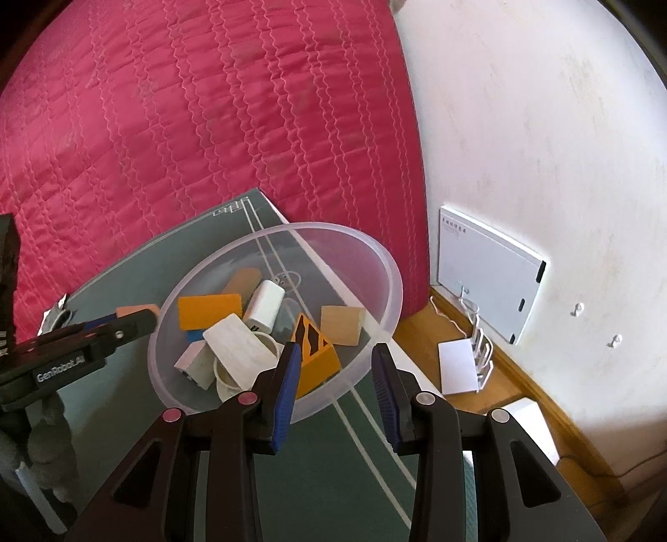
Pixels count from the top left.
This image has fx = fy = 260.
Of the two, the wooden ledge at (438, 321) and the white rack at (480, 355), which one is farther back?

The farther one is the wooden ledge.

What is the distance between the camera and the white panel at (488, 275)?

66.3 centimetres, roughly.

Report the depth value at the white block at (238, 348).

15.9 centimetres, roughly.

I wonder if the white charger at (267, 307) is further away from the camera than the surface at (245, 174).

No

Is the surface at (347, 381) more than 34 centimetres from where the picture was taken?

No

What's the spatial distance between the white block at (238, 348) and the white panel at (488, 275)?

About 72.5 centimetres, straight-line.

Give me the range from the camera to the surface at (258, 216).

About 44.0 centimetres.

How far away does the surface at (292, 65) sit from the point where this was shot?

That's 42.1 centimetres.

